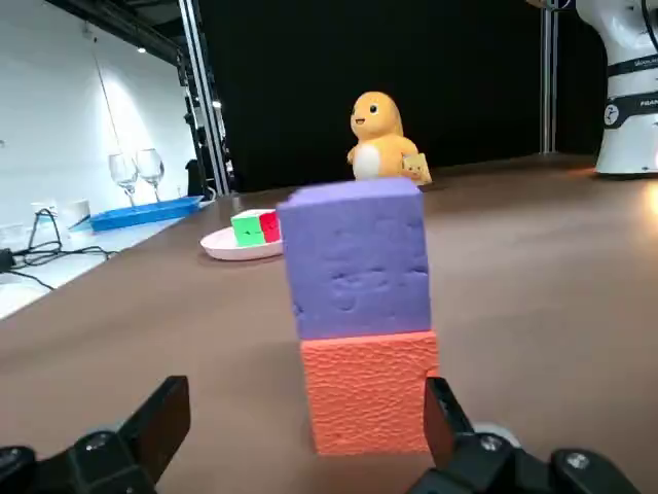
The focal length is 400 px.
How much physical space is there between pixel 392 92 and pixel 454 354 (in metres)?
1.225

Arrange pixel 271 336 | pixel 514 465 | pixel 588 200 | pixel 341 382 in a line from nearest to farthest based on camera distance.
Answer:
pixel 514 465 < pixel 341 382 < pixel 271 336 < pixel 588 200

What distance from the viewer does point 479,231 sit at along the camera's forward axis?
53.9 cm

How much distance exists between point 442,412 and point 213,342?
24.7 cm

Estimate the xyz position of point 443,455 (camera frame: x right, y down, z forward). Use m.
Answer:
(0.031, 0.056, 0.110)

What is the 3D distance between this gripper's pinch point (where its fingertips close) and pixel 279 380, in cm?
11.0

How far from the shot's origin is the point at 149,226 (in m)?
0.992

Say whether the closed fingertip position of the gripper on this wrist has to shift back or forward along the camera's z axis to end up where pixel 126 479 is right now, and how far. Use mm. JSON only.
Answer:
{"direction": "back", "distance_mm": 77}

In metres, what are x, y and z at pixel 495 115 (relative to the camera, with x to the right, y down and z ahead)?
(0.563, -0.469, 1.359)

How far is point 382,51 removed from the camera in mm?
1284

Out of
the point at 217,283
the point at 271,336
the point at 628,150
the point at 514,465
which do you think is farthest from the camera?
the point at 628,150

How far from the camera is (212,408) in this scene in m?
0.238

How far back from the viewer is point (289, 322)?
34.0 cm

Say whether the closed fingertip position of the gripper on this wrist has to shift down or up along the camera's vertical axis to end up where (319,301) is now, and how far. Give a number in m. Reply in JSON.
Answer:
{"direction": "up", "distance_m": 0.030}

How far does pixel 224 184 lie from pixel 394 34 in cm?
74.9

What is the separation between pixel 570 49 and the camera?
1.214m

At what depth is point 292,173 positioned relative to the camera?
139.3 cm

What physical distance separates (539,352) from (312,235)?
0.176m

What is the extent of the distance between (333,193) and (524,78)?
1.440 meters

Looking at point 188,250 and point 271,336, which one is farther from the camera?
point 188,250

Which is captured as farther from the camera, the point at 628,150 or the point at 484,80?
the point at 484,80

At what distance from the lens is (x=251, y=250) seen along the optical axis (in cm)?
53.7

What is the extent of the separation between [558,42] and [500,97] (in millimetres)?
228

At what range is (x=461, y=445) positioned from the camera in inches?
3.91

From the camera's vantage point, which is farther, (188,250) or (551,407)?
(188,250)

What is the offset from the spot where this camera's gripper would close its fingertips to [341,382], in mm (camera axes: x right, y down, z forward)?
(13, 8, 23)

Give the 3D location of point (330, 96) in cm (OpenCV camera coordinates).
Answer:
(-0.1, -51.9, 132.0)
